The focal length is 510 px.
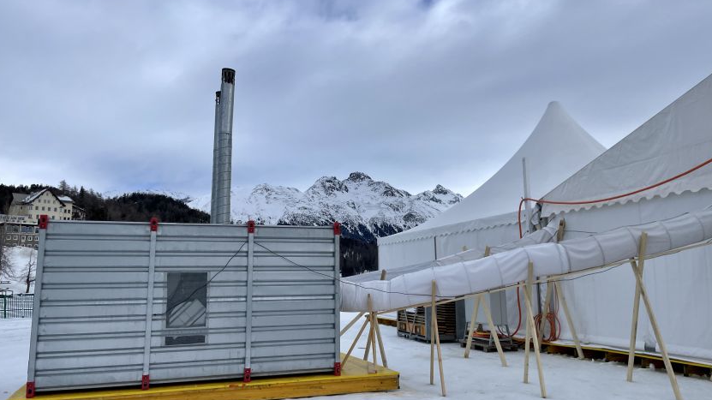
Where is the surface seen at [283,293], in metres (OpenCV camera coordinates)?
(-1.04, 1.33, 7.34)

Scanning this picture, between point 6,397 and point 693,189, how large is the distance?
11.2 meters

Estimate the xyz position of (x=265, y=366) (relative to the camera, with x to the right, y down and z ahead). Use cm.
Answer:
(-125, 229, 708)

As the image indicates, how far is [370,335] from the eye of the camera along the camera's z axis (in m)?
8.13

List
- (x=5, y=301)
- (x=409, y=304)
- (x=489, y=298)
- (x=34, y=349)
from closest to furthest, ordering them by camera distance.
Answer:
(x=34, y=349), (x=409, y=304), (x=489, y=298), (x=5, y=301)

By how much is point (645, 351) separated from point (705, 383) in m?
1.57

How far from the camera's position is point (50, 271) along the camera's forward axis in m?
6.50

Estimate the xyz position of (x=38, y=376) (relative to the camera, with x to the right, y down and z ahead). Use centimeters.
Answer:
(-387, 215, 628)

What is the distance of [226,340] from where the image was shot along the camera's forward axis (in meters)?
6.97

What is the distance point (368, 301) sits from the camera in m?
8.15

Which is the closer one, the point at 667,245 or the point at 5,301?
the point at 667,245

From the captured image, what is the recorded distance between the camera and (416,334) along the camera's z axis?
45.9ft

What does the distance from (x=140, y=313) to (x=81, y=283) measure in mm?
821

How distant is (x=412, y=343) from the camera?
13569 mm

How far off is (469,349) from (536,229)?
338 centimetres

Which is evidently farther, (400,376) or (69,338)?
(400,376)

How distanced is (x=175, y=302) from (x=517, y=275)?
4.93 metres

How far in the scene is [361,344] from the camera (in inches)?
529

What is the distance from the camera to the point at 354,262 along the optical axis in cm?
6965

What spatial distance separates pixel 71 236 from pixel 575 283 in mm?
9725

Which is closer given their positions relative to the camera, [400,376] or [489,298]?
[400,376]

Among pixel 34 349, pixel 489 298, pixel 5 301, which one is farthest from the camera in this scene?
pixel 5 301

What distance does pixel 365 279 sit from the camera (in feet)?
32.4
